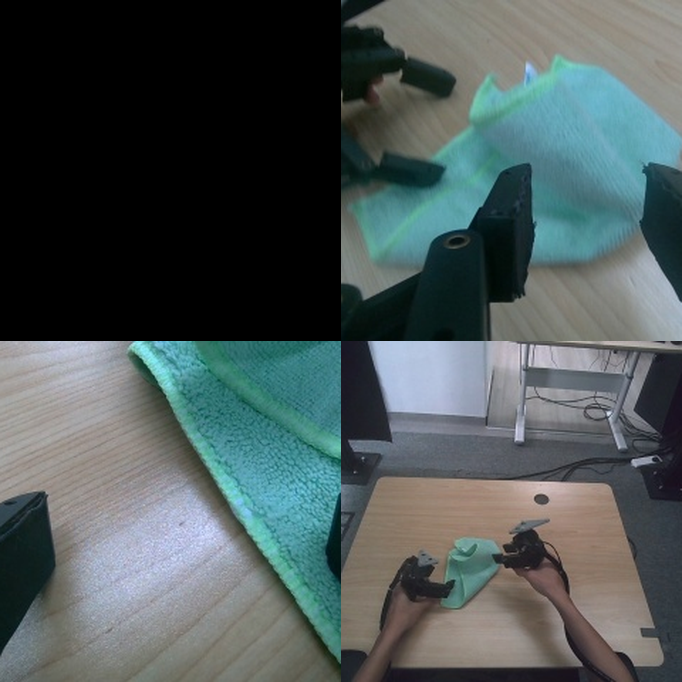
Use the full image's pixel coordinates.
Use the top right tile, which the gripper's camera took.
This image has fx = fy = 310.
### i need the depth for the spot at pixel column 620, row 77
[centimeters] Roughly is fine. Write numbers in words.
Twenty-four centimetres.

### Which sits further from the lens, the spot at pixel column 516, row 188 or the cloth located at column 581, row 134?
The cloth located at column 581, row 134.

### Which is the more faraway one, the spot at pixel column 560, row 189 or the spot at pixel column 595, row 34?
The spot at pixel column 595, row 34.

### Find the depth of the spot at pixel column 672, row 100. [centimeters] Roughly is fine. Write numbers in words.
Twenty-one centimetres.

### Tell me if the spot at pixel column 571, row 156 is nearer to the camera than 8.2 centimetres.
No.

